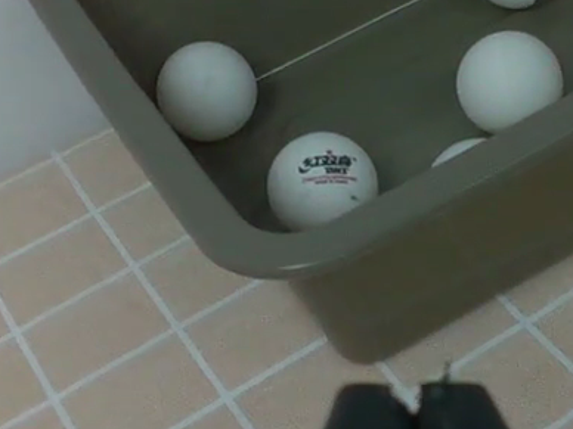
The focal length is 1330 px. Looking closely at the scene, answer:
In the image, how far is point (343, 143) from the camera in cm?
47.1

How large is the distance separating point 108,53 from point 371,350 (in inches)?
5.16

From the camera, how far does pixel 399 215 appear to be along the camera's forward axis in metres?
0.363

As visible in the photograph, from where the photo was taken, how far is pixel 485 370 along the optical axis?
0.432 m

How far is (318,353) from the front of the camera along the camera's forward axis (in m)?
0.453

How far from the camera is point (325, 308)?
0.410m

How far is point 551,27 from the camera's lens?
0.548 m

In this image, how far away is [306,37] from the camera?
1.866 ft

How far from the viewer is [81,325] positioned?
0.486 m

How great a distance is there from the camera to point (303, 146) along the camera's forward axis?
1.543 feet

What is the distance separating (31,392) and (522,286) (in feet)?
0.564

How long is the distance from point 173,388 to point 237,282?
0.049 metres

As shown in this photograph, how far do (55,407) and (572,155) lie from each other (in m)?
0.194

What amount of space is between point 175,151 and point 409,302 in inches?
3.51

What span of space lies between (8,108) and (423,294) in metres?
0.215

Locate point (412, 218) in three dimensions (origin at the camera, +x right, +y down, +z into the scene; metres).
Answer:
(0.035, 0.001, 0.363)

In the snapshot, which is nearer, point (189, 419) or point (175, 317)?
point (189, 419)

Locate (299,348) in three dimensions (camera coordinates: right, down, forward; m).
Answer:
(0.004, 0.046, 0.456)

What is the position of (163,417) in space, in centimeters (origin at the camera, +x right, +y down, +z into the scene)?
(-4.0, 6.7, 44.7)
